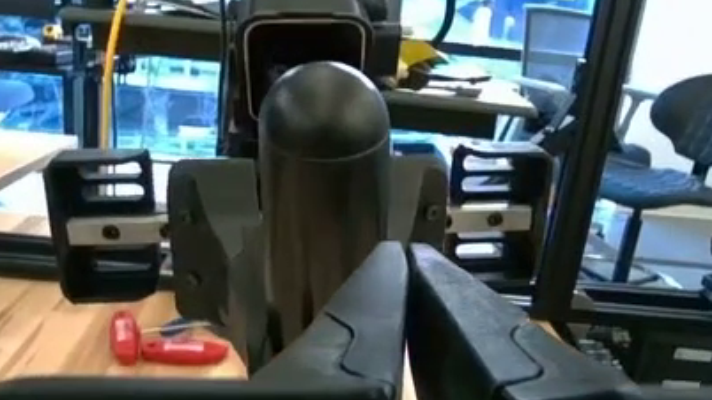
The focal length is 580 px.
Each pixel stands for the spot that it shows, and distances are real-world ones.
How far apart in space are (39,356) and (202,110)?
2901 millimetres

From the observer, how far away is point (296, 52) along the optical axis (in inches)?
8.08

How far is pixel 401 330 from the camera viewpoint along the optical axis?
0.238 feet

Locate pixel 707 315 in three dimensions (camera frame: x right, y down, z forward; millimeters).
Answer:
(407, 133, 683)

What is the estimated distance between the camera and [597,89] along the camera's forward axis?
585mm

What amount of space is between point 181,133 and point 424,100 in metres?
2.666

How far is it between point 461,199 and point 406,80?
0.757m

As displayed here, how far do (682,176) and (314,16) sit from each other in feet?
6.980

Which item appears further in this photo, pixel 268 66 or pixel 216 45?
pixel 216 45

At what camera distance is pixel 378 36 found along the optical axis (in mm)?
220

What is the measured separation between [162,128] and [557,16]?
2.232 m

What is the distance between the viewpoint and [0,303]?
1.870ft

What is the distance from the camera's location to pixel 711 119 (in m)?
1.890

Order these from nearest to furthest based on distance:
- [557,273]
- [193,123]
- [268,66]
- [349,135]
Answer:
[349,135] → [268,66] → [557,273] → [193,123]

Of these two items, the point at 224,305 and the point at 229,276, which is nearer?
the point at 229,276

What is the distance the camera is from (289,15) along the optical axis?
19.5 cm

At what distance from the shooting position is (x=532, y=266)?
22.9 centimetres

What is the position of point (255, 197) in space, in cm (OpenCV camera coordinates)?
(-3.3, -0.1, 18.5)

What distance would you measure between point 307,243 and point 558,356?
6.1cm

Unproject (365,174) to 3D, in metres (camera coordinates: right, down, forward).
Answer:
(0.002, -0.005, 0.110)

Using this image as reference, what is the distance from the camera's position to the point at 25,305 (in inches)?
22.67

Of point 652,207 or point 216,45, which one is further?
point 652,207

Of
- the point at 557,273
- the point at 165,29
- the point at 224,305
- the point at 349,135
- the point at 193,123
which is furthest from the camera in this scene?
the point at 193,123
